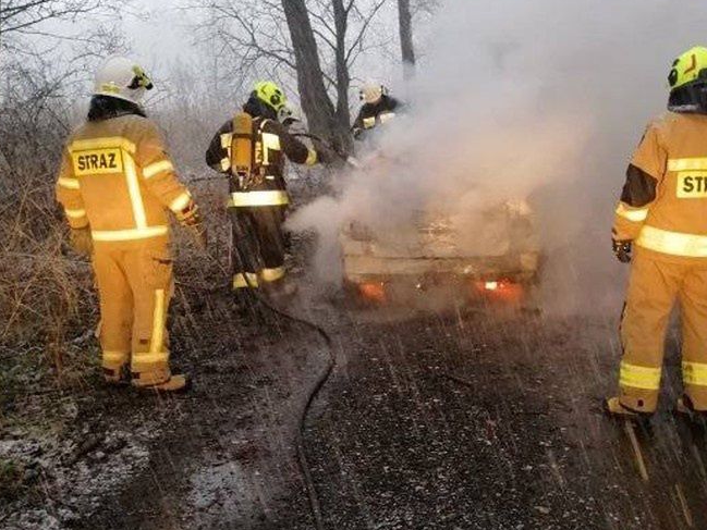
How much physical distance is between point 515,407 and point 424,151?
325cm

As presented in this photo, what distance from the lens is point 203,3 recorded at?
48.1 feet

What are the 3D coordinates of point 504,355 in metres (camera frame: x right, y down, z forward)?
(1.10, 0.66, 4.98)

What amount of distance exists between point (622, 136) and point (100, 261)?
522cm

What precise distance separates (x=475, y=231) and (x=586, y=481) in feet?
9.62

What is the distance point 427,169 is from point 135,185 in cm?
295

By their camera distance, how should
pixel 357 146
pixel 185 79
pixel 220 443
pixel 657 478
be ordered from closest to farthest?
pixel 657 478 < pixel 220 443 < pixel 357 146 < pixel 185 79

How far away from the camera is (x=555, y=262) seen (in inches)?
275

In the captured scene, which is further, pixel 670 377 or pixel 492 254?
pixel 492 254

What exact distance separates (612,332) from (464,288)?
1.47 metres

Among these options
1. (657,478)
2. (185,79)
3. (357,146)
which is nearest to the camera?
(657,478)

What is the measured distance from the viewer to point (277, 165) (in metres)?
6.67

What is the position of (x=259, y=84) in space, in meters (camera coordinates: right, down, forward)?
(-0.87, -1.69, 6.55)

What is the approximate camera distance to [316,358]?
5.18 metres

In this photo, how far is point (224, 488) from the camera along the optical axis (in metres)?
3.45

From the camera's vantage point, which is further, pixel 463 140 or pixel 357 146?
pixel 357 146

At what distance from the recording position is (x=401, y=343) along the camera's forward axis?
5371 mm

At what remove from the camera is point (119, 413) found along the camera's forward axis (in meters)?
4.43

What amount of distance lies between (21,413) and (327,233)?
3.95 m

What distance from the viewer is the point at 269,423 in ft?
13.6

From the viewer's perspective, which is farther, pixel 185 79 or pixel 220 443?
pixel 185 79

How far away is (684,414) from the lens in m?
3.84

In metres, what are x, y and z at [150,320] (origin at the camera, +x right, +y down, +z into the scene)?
(-1.31, 0.36, 4.63)
